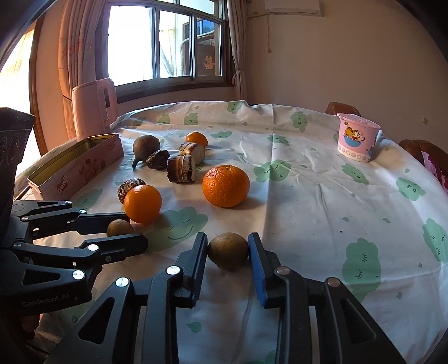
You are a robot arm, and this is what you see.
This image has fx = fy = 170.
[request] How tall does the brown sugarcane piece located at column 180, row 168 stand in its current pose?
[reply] 3.0 centimeters.
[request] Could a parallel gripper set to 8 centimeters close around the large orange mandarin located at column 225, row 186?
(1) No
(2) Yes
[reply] 2
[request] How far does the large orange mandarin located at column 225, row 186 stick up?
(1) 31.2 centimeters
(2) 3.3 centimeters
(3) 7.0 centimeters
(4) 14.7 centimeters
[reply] 2
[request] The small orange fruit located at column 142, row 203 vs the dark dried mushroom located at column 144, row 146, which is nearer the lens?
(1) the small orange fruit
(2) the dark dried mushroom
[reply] 1
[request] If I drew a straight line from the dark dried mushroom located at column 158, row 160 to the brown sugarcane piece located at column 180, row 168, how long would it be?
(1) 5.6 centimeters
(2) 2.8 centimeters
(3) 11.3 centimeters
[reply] 1
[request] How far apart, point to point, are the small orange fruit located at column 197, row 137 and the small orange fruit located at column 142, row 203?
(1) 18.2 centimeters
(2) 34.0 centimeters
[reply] 1
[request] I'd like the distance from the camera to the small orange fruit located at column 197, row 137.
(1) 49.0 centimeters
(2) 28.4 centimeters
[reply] 2
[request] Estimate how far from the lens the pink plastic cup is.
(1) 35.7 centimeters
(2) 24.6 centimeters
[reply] 2
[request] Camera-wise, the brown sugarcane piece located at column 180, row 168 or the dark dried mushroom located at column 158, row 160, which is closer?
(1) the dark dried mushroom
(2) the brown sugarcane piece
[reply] 2
